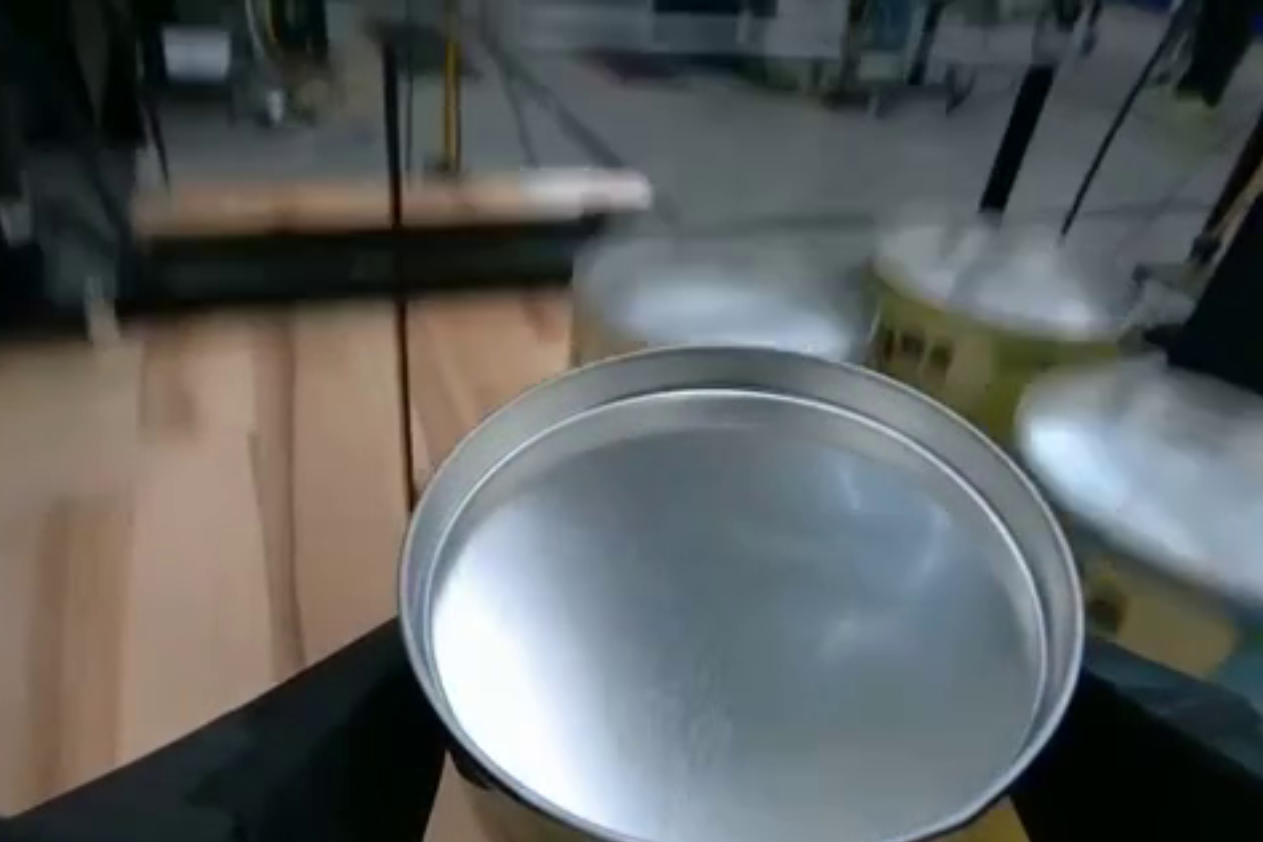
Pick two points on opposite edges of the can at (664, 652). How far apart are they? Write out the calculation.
Actual span ≈ 6.6 cm
Edge pixels: (409, 652), (1080, 652)
Apparent span = 1080 - 409 = 671 px
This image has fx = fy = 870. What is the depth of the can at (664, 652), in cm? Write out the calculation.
Depth = focal length · actual span / apparent span = 870 · 6.6 / 671 = 8.6 cm
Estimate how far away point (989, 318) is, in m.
0.198
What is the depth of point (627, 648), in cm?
9.0
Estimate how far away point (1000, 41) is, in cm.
434.9
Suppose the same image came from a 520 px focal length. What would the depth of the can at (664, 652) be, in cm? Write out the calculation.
Depth = focal length · actual span / apparent span = 520 · 6.6 / 671 = 5.1 cm
